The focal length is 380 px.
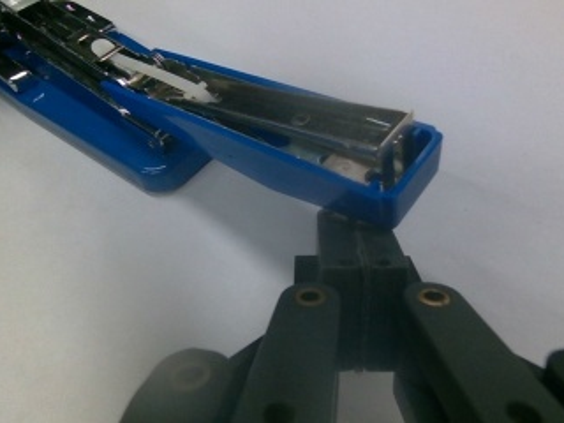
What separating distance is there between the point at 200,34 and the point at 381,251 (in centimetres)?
17.2

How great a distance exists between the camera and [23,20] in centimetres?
16.1

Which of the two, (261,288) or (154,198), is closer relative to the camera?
(261,288)

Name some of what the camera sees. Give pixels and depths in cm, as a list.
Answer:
- blue top cover [293, 166]: 8.4 cm

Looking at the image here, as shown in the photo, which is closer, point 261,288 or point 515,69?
point 261,288

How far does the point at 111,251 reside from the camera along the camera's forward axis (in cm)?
13.5

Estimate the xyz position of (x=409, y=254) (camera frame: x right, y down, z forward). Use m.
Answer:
(0.042, 0.014, 0.123)

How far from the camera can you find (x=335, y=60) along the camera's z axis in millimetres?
182

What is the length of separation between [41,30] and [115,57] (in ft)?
0.133

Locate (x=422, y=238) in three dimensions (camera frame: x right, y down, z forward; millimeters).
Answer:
(47, 9, 126)

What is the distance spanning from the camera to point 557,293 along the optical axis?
0.364 ft

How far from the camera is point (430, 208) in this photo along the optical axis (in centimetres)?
13.2

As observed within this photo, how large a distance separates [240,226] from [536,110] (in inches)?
5.21

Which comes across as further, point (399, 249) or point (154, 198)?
point (154, 198)

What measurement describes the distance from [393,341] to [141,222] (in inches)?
3.90

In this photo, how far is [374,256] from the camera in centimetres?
7.8

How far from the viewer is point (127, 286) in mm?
127

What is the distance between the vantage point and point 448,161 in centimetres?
14.3
